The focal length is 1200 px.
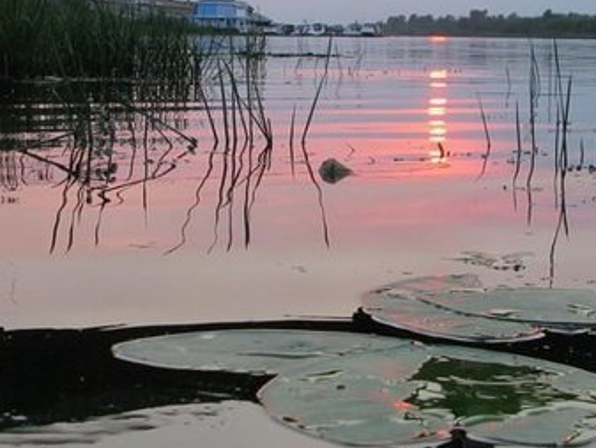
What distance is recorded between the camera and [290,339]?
2048 millimetres

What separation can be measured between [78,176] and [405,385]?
291cm

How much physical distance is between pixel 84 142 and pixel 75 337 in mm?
3633

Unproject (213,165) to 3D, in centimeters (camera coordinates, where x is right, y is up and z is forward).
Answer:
(-36, 25, 511)

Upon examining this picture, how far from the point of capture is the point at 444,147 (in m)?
6.18

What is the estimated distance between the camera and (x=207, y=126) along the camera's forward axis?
23.9 ft

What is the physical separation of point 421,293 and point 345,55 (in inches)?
955

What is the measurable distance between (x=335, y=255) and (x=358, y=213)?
76cm

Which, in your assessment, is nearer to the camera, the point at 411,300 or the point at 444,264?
the point at 411,300

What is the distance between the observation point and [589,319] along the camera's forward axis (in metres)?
2.26

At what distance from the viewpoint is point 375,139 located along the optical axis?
6.64m

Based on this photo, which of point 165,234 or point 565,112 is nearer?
point 165,234

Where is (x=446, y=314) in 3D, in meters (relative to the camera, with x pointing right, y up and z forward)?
(0.28, -0.17, 2.30)

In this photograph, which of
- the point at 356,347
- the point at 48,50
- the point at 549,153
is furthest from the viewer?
the point at 48,50

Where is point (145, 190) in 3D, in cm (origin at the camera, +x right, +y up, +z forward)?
(-54, 12, 424)

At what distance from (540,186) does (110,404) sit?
3.24 meters

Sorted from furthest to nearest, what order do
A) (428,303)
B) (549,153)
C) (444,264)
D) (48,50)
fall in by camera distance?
(48,50), (549,153), (444,264), (428,303)

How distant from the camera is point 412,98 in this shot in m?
10.8

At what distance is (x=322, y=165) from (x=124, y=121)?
240cm

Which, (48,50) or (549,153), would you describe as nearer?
(549,153)

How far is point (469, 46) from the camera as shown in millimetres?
40085

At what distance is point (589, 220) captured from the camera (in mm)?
3863

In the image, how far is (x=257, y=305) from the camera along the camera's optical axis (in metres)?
2.48
